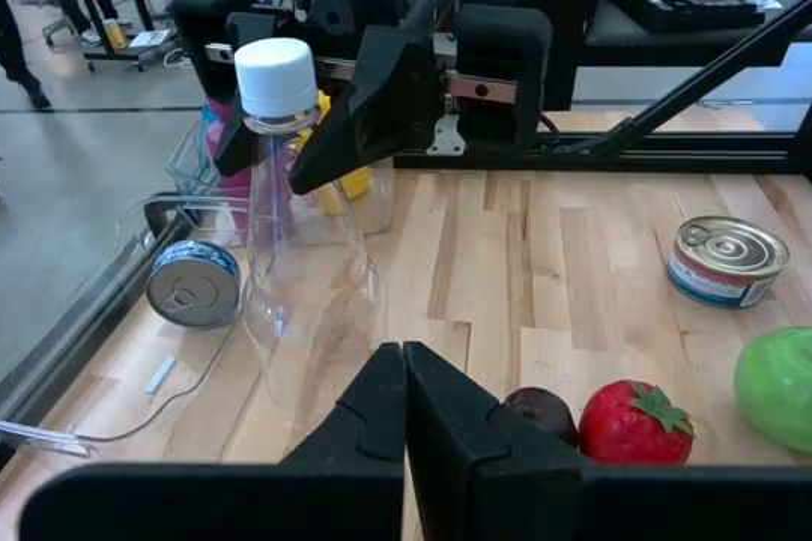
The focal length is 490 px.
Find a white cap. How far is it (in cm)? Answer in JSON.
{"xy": [272, 60], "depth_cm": 17.8}
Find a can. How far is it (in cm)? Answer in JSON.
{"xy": [731, 256], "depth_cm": 42.2}
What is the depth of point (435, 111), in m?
0.223
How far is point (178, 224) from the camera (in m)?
0.609
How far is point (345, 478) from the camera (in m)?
0.035
